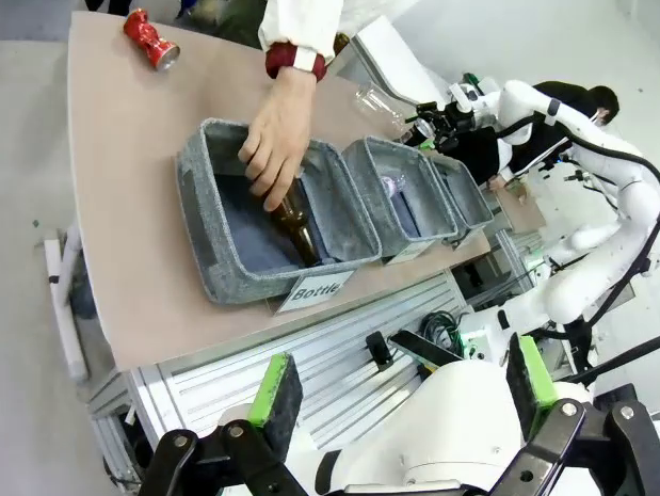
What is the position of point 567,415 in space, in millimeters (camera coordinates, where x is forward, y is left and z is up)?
(79, -61, -43)

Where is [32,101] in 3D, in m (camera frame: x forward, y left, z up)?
(1.135, 1.189, 0.586)

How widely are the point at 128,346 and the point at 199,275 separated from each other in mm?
127

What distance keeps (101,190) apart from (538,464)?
0.462m

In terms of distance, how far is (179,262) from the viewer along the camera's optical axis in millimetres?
433

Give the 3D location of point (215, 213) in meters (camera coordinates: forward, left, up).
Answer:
(0.419, 0.127, 0.038)

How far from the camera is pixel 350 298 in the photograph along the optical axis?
0.617m

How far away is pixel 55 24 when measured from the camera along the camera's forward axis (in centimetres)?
127.2

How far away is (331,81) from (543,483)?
936 millimetres

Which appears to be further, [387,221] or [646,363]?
[646,363]

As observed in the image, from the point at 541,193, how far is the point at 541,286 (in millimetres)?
2390

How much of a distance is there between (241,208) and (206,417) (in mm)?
309

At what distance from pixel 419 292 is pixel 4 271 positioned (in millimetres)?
1292

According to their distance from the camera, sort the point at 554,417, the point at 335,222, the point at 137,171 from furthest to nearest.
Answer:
the point at 335,222 → the point at 137,171 → the point at 554,417

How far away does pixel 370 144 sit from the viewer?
721 millimetres

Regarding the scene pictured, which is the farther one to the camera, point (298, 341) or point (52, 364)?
point (52, 364)

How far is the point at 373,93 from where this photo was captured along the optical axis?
103.1 cm

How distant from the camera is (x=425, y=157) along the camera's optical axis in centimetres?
87.9

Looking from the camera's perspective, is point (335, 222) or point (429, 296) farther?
point (429, 296)

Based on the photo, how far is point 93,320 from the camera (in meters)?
1.093

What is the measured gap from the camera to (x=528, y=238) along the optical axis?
2222mm

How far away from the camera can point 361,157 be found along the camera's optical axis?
2.247ft

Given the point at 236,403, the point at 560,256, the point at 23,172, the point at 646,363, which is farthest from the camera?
the point at 646,363
